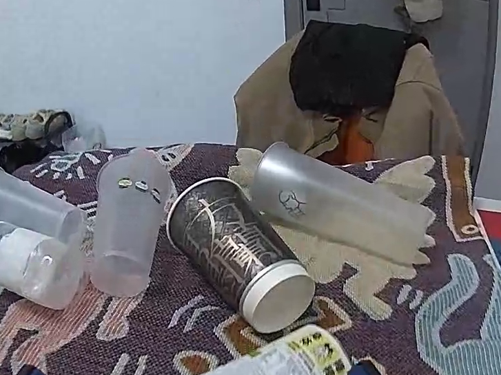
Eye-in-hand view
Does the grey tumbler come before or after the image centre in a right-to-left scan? after
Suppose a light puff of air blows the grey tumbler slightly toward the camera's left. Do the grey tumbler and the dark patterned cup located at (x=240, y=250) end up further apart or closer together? further apart
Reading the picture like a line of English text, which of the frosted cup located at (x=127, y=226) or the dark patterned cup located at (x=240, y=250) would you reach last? the dark patterned cup
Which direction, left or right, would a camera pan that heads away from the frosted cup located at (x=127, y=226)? right
